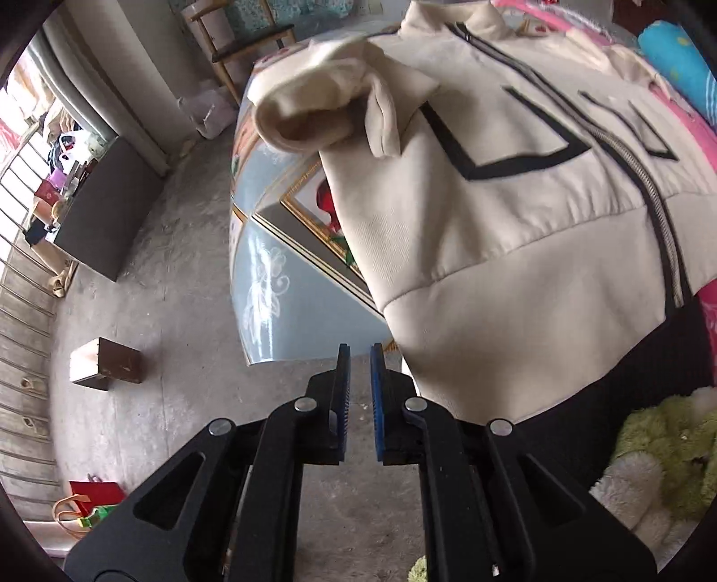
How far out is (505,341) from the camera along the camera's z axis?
0.396ft

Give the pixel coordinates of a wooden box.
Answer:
(105,365)

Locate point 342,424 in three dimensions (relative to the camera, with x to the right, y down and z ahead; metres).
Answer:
(-0.005, 0.041, 0.072)

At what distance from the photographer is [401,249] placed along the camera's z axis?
0.440ft

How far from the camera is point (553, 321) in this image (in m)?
0.12

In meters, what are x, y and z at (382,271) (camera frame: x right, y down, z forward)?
(0.011, -0.006, 0.134)

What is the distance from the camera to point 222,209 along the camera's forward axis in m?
0.89

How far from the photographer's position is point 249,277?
181 mm

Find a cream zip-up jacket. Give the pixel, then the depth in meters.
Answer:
(516,215), 0.134 meters

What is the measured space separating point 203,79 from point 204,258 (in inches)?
51.58

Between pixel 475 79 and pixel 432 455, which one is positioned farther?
pixel 475 79

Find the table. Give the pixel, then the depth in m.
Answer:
[278, 286], 0.162 m

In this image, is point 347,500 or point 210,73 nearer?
point 347,500

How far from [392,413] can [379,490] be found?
1.877ft

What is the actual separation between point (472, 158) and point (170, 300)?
3.135ft

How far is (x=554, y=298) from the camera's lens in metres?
0.12

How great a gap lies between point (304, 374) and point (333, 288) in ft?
1.71

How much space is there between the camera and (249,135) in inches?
10.28

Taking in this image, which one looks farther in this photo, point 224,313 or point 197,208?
point 197,208

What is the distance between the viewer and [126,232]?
2.977ft
